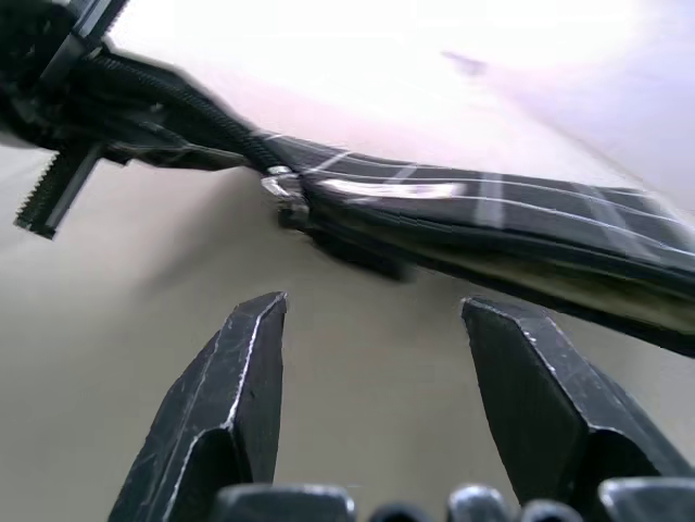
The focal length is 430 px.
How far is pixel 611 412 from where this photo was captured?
0.194 ft

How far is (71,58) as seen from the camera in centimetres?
14.6

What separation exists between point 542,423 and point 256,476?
0.04 meters

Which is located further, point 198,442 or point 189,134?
point 189,134

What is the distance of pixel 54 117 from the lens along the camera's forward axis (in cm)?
15.3

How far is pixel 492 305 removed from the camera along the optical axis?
8.8cm

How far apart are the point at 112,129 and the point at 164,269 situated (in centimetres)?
6.0

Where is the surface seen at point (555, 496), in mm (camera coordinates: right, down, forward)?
(31, 34, 61)

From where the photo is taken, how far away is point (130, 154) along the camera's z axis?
174mm

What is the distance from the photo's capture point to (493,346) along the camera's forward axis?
3.24 inches

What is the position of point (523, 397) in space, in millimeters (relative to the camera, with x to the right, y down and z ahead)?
(30, 23, 70)

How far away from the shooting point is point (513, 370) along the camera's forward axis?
0.07 meters

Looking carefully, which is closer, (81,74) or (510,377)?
(510,377)

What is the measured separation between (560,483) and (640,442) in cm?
1.2

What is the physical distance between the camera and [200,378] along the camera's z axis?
0.06m

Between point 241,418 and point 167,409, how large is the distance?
1.1cm

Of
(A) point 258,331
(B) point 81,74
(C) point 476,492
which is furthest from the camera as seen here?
(B) point 81,74

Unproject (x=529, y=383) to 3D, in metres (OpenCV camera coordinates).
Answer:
(0.030, 0.020, 0.069)

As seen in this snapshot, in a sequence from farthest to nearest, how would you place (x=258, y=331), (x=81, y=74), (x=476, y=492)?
(x=81, y=74), (x=258, y=331), (x=476, y=492)

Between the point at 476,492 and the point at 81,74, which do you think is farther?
the point at 81,74

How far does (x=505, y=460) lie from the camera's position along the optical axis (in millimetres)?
76

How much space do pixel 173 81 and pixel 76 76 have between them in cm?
3.5
